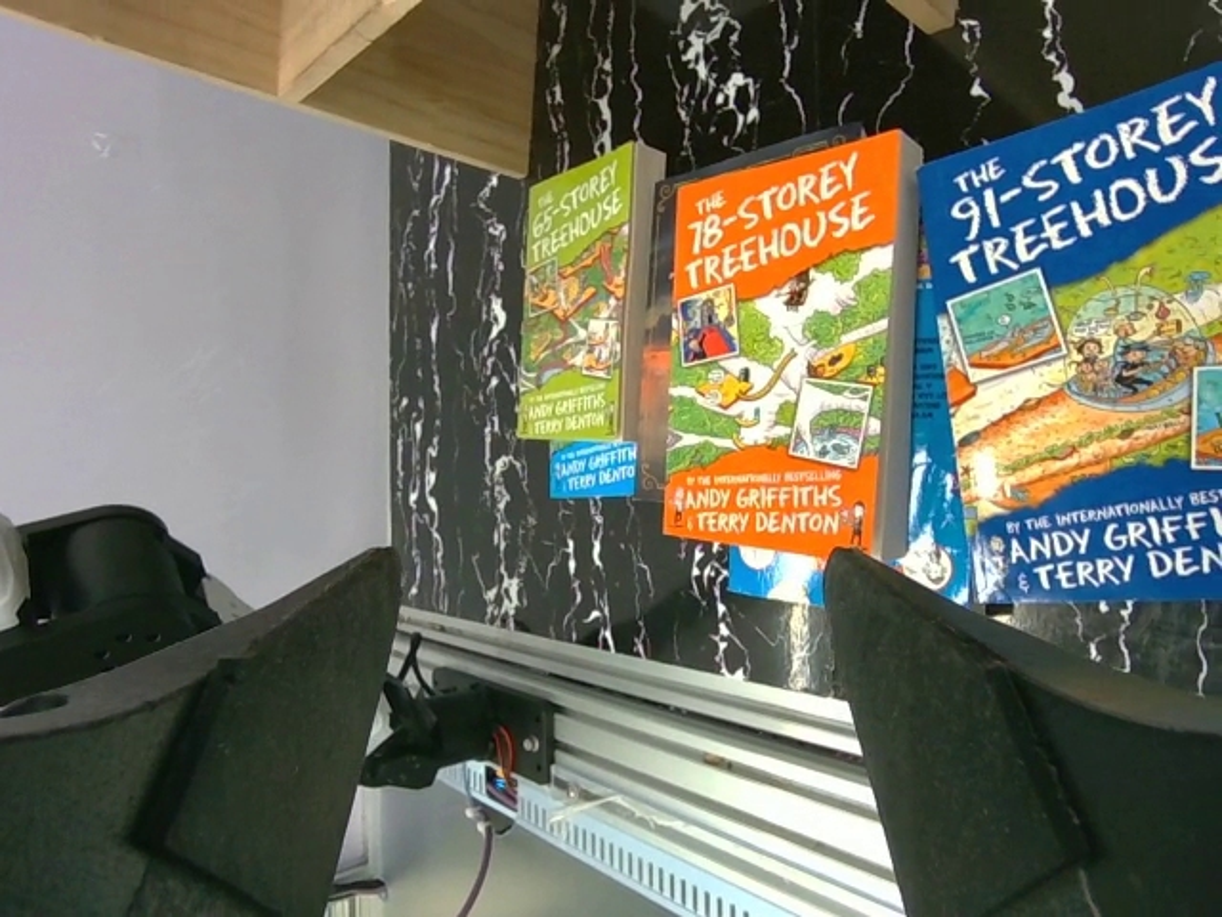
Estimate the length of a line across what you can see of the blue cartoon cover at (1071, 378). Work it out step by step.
Physical size ≈ 19.6 cm
Opposite edges: (1071, 119), (1071, 600)
Size in the image = 600 - 119 = 481 px
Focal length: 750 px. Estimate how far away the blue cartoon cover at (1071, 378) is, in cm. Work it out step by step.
Depth = focal length × physical size / size in the image = 750 × 19.6 / 481 = 30.6 cm
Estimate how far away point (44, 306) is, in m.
0.727
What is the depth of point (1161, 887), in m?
0.061
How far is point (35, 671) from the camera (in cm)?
35.7
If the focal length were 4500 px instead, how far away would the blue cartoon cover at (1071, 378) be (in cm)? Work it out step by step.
Depth = focal length × physical size / size in the image = 4500 × 19.6 / 481 = 183.4 cm
